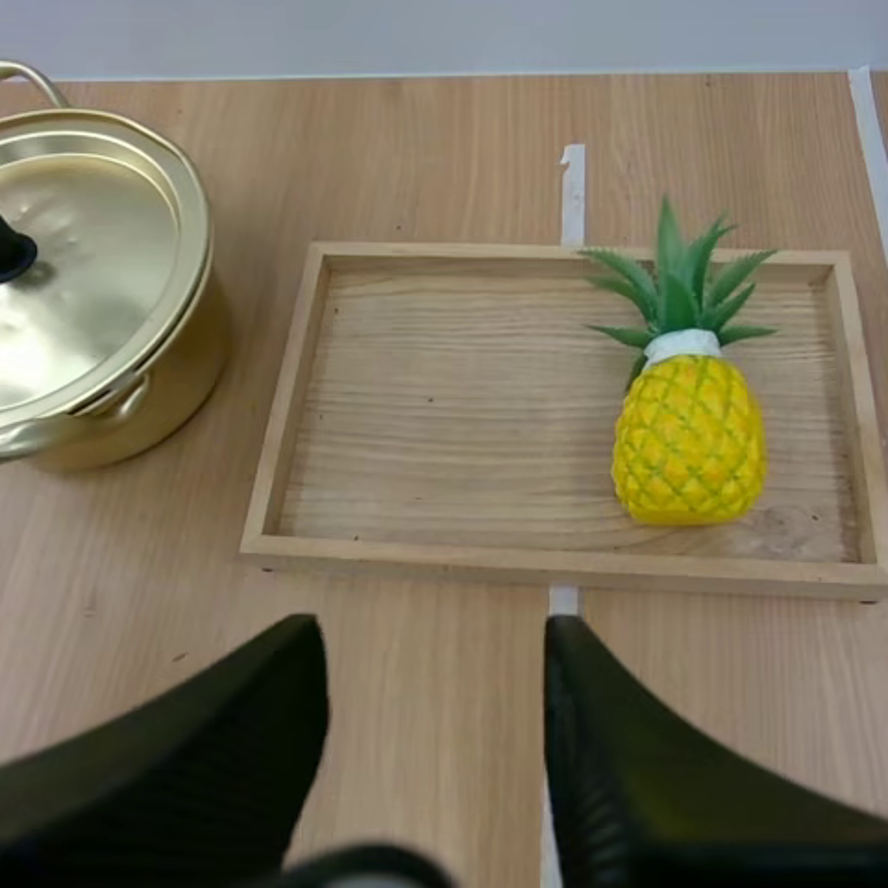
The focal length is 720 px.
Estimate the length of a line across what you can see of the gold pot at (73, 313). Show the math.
Real size ≈ 16.6 cm
Opposite edges: (73, 108), (73, 468)
Size in pixels = 468 − 108 = 360 px
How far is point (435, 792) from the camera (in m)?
0.272
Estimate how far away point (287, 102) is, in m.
0.430
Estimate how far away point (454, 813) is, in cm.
26.8
